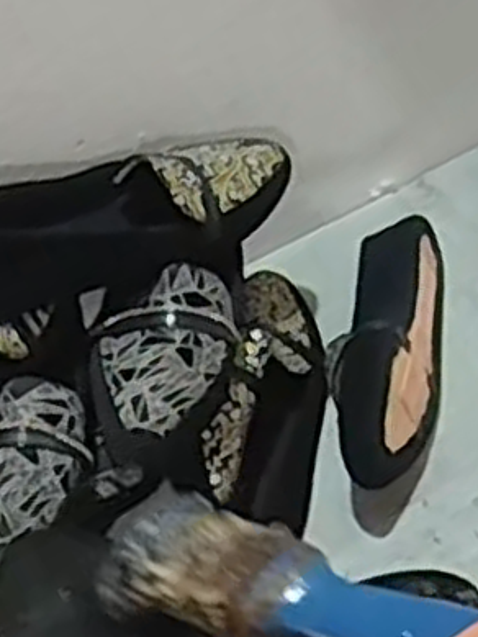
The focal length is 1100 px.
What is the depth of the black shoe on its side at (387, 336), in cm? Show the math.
Opposite edges: (390, 225), (384, 488)
Real size ≈ 18.6 cm
Size in pixels = sqrt((390 - 384)^2 + (488 - 225)^2) = 263 px
Depth = focal length * real size / size in pixels = 1100 * 18.6 / 263 = 77.8 cm
